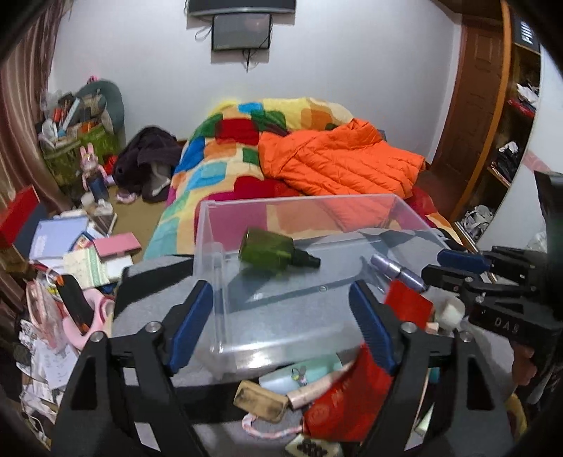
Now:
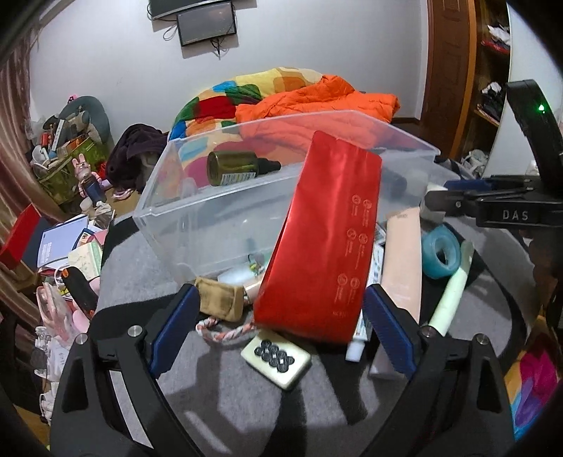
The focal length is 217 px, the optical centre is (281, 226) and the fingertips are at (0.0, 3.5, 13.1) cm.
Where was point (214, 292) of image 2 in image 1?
[261, 400]
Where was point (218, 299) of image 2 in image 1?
[265, 406]
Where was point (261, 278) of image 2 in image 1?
[305, 392]
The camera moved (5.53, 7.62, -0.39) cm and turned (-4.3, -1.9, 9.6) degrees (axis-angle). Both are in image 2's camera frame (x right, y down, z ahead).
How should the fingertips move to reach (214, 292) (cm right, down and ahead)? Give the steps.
Match in image 1: (261, 400)
Lens distortion: too large to triangulate
Depth ≈ 13.5 cm
Right of the camera ≈ -4.5 cm
Down from the camera ≈ 4.4 cm
Offset = (right, down, depth) - fingertips = (-4.5, 4.4, 13.5) - (0.0, 3.5, 13.1) = (-4.5, 0.9, 0.4) cm
Between the fingers? maybe
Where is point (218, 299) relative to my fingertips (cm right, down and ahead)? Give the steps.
Match in image 1: (265, 406)
Lens distortion: too large to triangulate
Depth ≈ 13.2 cm
Right of the camera ≈ -4.2 cm
Down from the camera ≈ 4.7 cm
Offset = (right, down, depth) - fingertips = (-4.2, 4.7, 13.2) - (0.0, 3.5, 13.1) = (-4.2, 1.2, 0.1) cm
Between the fingers? maybe
